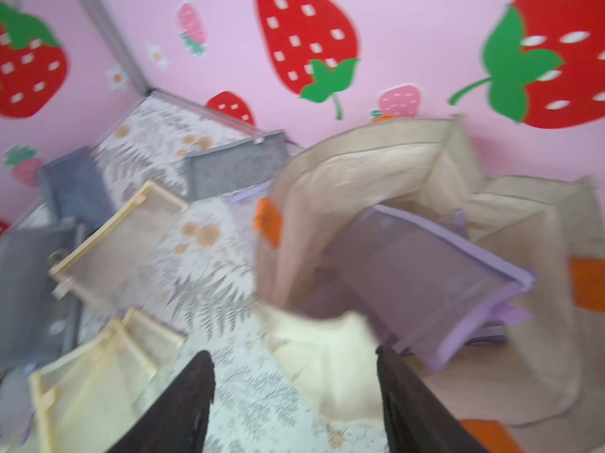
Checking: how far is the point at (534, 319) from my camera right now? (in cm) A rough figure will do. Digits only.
25
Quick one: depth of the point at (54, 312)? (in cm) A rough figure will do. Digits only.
41
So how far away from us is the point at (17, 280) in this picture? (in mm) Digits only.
419
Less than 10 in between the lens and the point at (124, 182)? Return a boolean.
false
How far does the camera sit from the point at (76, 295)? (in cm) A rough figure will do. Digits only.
43
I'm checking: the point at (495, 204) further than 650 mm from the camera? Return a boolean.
false
